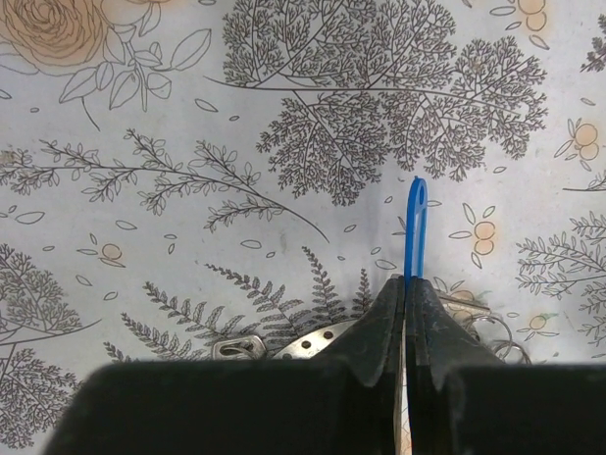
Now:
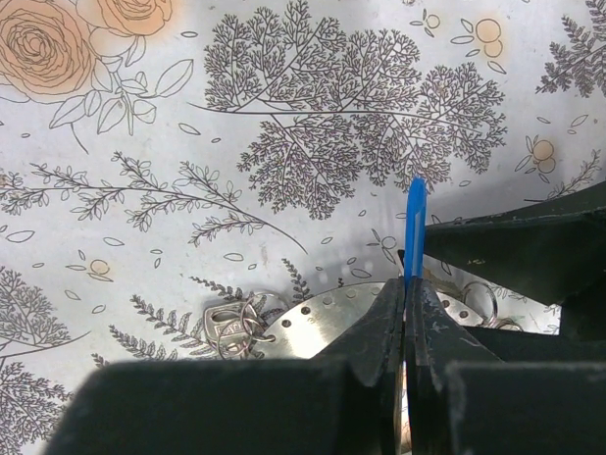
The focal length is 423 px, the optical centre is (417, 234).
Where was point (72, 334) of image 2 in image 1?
[83, 321]
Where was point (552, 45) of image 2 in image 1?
[601, 18]
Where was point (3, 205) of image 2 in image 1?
[12, 184]
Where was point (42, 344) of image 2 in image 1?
[53, 331]
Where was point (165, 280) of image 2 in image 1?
[179, 267]
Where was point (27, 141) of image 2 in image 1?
[37, 116]
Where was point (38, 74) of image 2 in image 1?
[47, 43]
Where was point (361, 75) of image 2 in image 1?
[391, 48]
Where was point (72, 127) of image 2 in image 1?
[83, 102]
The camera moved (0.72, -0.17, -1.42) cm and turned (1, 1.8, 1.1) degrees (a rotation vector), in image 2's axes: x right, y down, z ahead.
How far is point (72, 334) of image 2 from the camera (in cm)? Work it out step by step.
Same point in image 1: (83, 321)
Lens distortion: too large to triangulate
Depth by eye ≈ 19.7 cm
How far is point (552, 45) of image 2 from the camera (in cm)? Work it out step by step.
Same point in image 1: (601, 18)
Lens distortion: small
Without the rotation = (601, 18) rotated by (-1, -1.8, -1.1) degrees = (580, 27)
Shift in x = 580 − 552 = 28 px
Pixels from centre = 580 − 417 = 163 px
Depth = (focal length × move right − pixels from centre × move ahead) / shift = (423 × 0.72 − 163 × (-1.42)) / 28 = (304.56 − (-231.46)) / 28 = 536.02 / 28 = 19.1 cm
